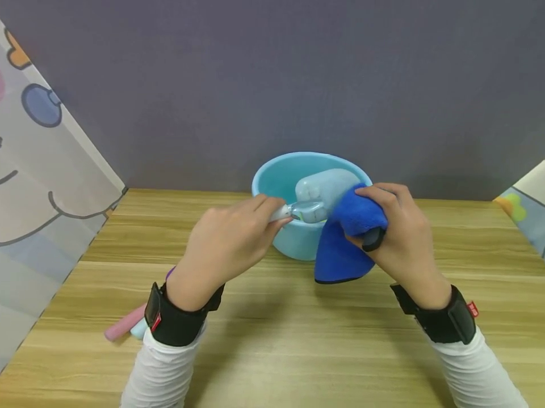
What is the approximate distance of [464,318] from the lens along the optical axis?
28.6 centimetres

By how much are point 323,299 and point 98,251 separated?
1.600 feet

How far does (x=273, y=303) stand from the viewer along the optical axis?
48.0 centimetres

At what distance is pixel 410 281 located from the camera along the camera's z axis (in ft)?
0.965

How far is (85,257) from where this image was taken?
22.07 inches

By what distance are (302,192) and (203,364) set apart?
0.345 m

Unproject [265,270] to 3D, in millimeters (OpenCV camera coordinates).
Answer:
(-15, 154, 534)

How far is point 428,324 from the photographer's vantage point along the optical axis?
298 mm

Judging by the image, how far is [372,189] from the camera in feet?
0.955

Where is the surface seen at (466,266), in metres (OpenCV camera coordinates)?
(0.413, 0.147, 0.523)

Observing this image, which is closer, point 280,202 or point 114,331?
point 280,202

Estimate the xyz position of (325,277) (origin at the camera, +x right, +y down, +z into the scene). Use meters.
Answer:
(0.086, 0.129, 0.404)

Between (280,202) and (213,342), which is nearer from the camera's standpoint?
(280,202)

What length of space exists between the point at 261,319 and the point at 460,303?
31.1 centimetres

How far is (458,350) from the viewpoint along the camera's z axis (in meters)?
0.289

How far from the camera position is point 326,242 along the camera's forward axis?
0.384 meters

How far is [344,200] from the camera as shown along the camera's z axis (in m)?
0.305

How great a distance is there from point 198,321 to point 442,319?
0.898ft

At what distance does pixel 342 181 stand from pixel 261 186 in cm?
19.5

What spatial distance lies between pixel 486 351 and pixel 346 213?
0.247 metres
